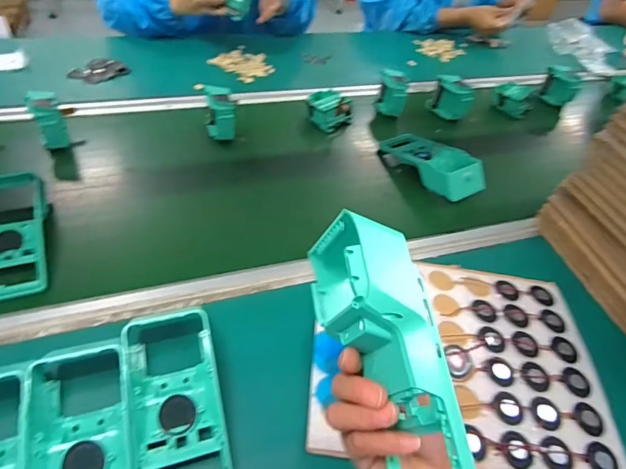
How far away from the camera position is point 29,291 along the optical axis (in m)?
0.48

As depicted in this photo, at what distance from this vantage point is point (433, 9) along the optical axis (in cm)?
116.8

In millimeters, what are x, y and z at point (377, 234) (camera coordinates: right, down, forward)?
(45, -1, 289)

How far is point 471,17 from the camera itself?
3.704 feet

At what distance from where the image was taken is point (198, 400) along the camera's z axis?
0.41 m

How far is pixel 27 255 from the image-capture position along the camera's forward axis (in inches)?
20.11

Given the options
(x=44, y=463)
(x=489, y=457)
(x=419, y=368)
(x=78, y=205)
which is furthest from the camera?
(x=78, y=205)

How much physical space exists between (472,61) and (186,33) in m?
0.78

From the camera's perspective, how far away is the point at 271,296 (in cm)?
52.5

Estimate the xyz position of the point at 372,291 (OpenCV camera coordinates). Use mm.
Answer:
(38, 36, 269)

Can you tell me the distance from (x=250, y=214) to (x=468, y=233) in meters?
0.35

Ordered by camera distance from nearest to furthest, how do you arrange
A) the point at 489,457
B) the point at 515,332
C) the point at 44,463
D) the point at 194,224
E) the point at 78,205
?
the point at 44,463, the point at 489,457, the point at 515,332, the point at 78,205, the point at 194,224

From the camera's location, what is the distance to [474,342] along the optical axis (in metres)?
0.49

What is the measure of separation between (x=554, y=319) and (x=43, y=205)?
66.0cm

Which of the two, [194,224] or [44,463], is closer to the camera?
[44,463]

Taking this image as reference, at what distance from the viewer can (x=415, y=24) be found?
3.888 feet

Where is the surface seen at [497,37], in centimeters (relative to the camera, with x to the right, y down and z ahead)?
(51.7, -55.4, 116.9)

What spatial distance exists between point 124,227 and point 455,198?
1.684 feet

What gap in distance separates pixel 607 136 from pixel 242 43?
810 mm

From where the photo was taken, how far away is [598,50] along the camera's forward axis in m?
1.17

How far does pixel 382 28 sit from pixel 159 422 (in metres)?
1.18

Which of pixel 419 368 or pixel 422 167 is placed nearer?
pixel 419 368

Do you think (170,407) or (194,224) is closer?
(170,407)
